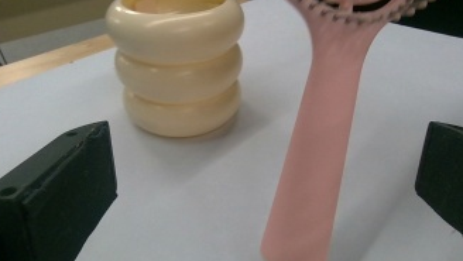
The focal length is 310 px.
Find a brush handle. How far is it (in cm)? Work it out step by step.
Pixel: (295, 241)
Endpoints: (292, 140), (345, 153)
Apparent size = √((345 - 292)² + (153 - 140)²) = 55 px
Actual size ≈ 2.4 cm
Distance from the camera = focal length × actual size / apparent size = 310 × 2.4 / 55 = 13.5 cm
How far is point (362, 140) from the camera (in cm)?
25.7
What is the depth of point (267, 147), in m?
0.249
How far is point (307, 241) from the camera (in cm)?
13.6
